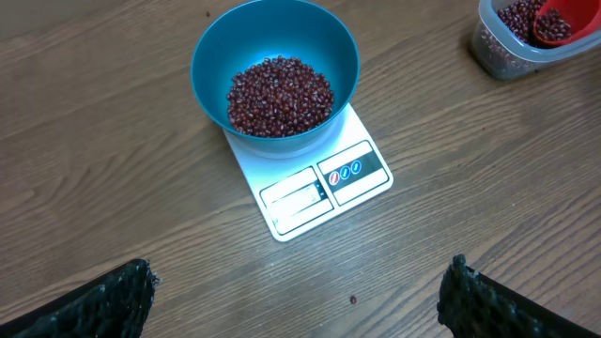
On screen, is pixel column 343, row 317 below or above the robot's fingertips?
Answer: below
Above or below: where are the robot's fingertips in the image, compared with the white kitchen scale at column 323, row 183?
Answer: below
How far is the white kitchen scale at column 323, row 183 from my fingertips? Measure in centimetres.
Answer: 25.4 cm
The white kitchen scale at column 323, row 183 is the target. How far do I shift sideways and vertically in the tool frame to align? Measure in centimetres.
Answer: 2.5 cm right; 9.5 cm down
